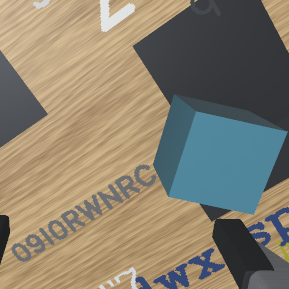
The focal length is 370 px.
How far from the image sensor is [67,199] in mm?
206

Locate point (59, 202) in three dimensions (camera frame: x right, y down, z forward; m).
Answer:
(-0.048, 0.033, 0.206)

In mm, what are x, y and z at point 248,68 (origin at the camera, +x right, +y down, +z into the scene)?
(50, -38, 199)

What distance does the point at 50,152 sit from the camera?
19.7cm

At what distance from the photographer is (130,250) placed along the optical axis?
0.729 ft

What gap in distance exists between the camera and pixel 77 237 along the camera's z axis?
21.5cm

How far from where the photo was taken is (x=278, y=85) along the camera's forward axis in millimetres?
204

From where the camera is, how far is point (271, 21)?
0.635ft

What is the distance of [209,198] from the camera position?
0.173 metres

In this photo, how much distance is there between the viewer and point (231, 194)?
174 mm

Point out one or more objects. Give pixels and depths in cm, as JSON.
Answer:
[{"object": "cube", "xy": [216, 154], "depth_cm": 16.7}]
